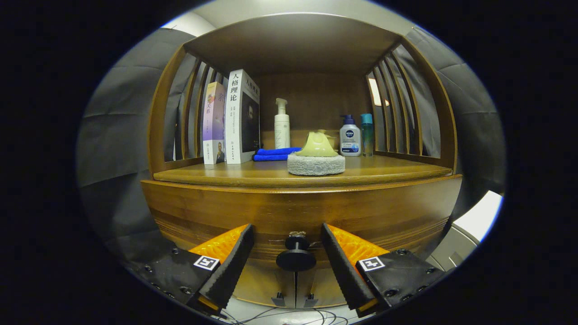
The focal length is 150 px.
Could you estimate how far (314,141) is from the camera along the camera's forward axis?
0.580 ft

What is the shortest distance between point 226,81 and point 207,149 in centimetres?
36.1

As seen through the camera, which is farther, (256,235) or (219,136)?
(219,136)

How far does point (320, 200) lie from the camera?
0.449ft

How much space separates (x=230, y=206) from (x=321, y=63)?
1.730 ft

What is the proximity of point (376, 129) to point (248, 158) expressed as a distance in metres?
0.421

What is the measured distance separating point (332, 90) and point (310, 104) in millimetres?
104

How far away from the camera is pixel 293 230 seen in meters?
0.143

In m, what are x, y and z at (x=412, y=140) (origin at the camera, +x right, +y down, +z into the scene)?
(0.277, -0.075, 0.249)

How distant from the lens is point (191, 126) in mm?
296

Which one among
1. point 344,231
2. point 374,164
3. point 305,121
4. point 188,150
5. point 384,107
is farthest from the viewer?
point 305,121

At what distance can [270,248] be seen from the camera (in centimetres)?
14.6

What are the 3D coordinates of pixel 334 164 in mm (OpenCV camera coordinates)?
(47, -5, 161)

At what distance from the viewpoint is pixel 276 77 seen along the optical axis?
454mm

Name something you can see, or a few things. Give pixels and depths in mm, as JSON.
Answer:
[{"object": "wooden cabinet", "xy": [298, 212], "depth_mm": 140}, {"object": "drawer knob", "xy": [296, 255], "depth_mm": 103}, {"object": "blue cloth", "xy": [272, 152], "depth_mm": 342}]

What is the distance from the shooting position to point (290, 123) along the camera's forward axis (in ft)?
1.590

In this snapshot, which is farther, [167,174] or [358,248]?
[167,174]

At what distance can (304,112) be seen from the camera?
474 millimetres
